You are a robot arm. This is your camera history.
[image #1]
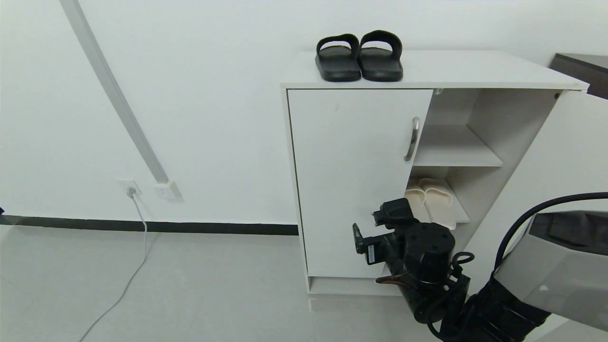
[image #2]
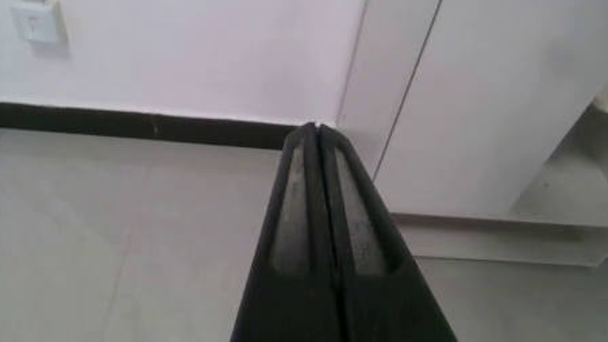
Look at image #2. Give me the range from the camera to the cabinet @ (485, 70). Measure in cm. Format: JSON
{"answer_cm": 55.6}
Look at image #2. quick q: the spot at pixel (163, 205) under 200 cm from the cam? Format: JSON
{"answer": true}
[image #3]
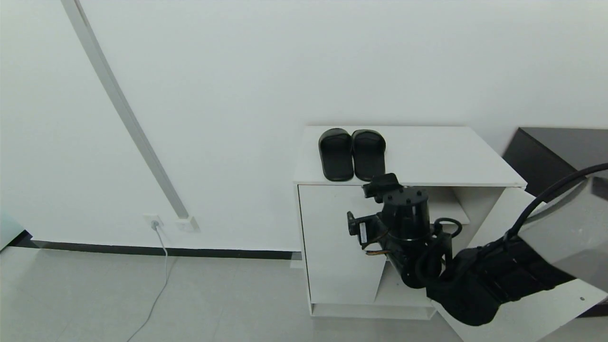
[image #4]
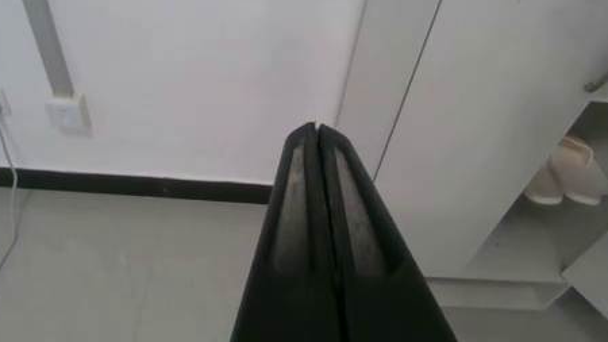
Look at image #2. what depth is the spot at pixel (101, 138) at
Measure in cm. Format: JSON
{"answer_cm": 92.1}
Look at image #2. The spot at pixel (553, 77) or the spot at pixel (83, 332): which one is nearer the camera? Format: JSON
{"answer": "spot at pixel (553, 77)"}
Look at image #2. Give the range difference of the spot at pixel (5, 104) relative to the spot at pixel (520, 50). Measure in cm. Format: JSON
{"answer_cm": 31.8}
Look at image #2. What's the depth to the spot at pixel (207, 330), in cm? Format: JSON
{"answer_cm": 70.9}
